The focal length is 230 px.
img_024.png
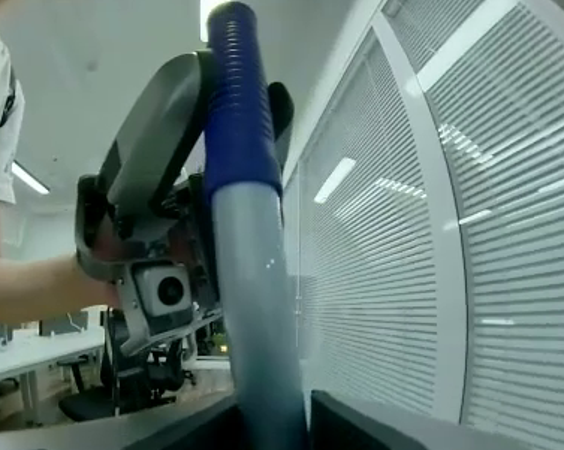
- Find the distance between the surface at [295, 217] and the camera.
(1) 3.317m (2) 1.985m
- 2
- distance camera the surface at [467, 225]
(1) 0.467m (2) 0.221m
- 1
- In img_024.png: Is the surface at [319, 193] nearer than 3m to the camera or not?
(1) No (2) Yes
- 2
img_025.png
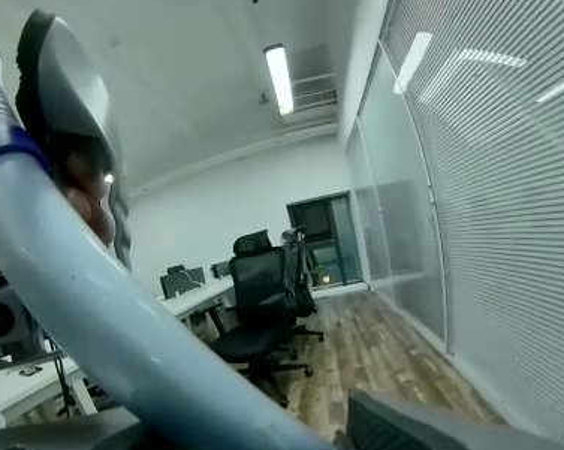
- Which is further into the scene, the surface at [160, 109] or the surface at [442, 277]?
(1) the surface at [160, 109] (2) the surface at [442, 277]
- 1
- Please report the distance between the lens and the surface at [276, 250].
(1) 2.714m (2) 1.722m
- 2
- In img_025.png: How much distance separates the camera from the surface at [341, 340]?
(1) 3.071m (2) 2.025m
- 2
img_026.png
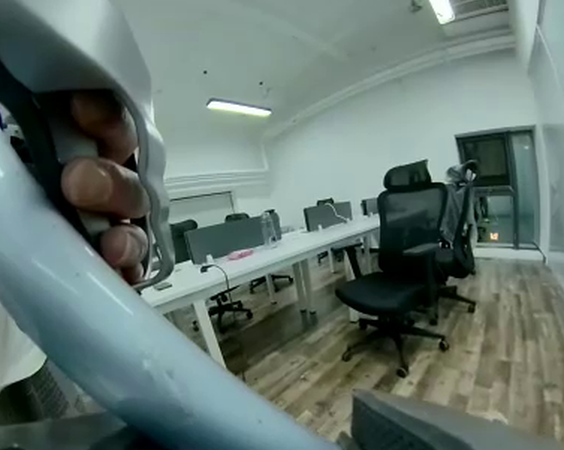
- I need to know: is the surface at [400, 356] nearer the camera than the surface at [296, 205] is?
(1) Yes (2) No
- 1
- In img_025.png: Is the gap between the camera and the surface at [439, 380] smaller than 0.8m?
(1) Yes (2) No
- 2
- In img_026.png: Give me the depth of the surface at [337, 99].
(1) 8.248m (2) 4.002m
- 2
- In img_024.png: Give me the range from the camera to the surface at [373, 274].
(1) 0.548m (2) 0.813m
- 2
